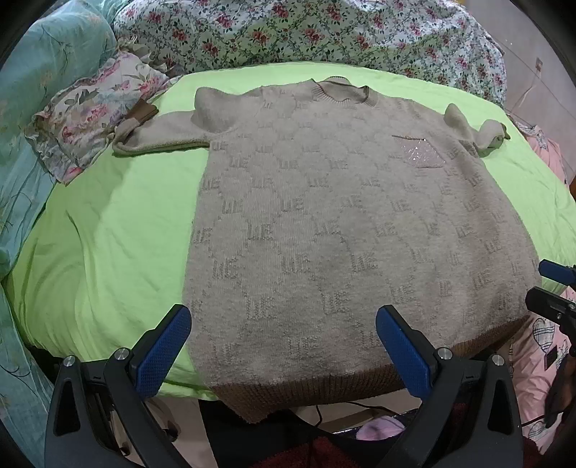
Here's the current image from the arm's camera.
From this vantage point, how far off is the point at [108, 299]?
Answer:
around 0.193 m
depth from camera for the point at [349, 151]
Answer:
around 0.286 m
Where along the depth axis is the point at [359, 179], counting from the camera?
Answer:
around 0.255 m
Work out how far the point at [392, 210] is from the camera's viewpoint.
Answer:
around 0.230 m
